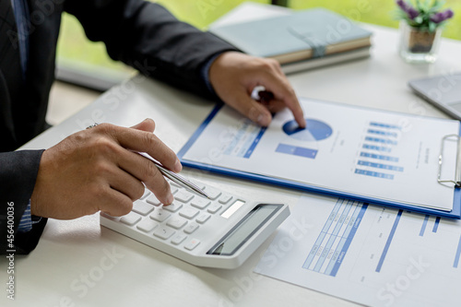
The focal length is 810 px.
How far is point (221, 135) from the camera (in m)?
0.871
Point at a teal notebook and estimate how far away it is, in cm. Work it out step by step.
Location: (296, 36)
Edge pixels: (215, 34), (370, 34)
Size in the image = 370 - 215 = 155 px
Physical size ≈ 20.2 cm
Distance from the camera = focal length × physical size / size in the image = 810 × 20.2 / 155 = 105.6 cm
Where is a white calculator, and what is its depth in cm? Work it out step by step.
Location: (201, 225)
Edge pixels: (101, 221), (277, 227)
Size in the image = √((277 - 101)² + (227 - 221)²) = 176 px
Physical size ≈ 15.6 cm
Distance from the camera = focal length × physical size / size in the image = 810 × 15.6 / 176 = 71.8 cm
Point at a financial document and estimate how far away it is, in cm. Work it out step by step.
Location: (336, 151)
Edge pixels: (193, 140), (455, 162)
Size in the image = √((455 - 193)² + (162 - 140)²) = 263 px
Physical size ≈ 27.3 cm
Distance from the camera = focal length × physical size / size in the image = 810 × 27.3 / 263 = 84.1 cm
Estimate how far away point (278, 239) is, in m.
0.720
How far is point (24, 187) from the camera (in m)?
0.706
